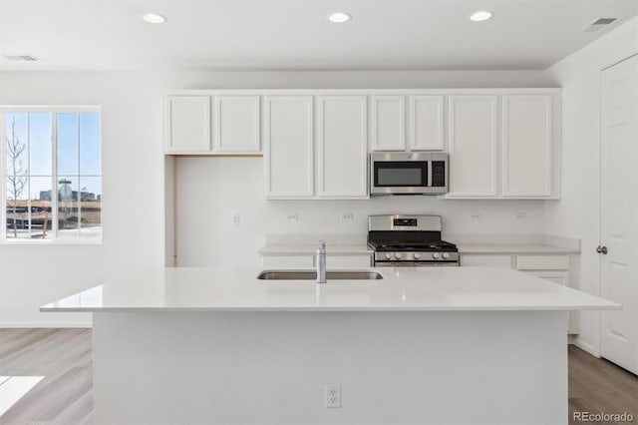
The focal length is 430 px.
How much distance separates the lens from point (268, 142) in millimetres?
3977

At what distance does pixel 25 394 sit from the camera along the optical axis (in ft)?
9.14

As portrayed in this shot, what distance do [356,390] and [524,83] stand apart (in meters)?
3.60

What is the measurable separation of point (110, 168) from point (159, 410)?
2935 millimetres

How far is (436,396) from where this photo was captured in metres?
2.09

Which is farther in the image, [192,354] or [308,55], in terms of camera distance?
[308,55]

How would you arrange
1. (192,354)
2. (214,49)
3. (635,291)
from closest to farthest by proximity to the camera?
(192,354) < (635,291) < (214,49)

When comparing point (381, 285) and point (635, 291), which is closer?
point (381, 285)

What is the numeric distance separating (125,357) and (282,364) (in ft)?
2.52

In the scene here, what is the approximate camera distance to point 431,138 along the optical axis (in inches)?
157

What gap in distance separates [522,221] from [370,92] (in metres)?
2.03

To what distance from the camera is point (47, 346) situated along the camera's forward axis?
3723 mm

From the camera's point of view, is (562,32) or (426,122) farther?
(426,122)

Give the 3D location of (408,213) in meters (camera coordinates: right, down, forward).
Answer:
(0.90, 0.02, 4.35)

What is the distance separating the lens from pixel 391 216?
4293 millimetres

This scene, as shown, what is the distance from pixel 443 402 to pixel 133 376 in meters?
1.52

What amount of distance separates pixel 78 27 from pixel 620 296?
4.53 m

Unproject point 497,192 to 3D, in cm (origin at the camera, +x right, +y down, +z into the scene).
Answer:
(167, -19, 400)

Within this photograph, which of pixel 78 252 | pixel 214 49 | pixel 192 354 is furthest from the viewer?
pixel 78 252

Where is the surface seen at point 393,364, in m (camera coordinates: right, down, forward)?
(0.36, 0.74, 2.10)

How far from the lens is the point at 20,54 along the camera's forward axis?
148 inches

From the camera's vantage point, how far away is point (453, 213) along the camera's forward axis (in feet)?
14.3

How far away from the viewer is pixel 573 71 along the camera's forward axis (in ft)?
12.5
